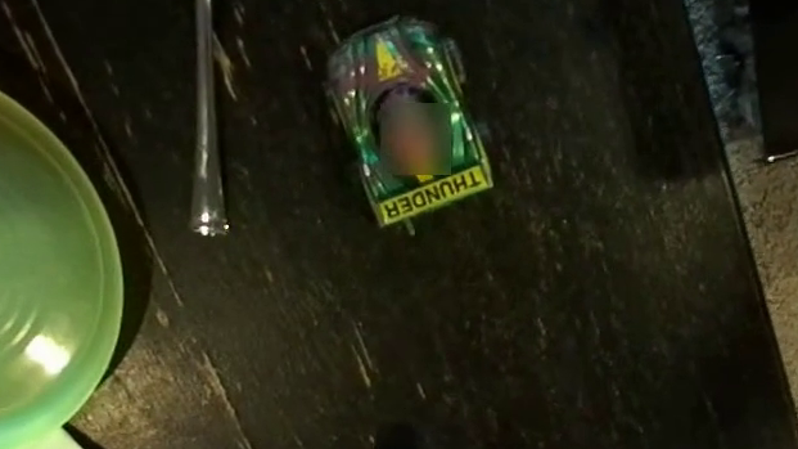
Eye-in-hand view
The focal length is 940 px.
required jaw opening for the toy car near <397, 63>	5.0 cm
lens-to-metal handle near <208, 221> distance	43.1 cm
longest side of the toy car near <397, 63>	8.2 cm
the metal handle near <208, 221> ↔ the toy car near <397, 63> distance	11.7 cm
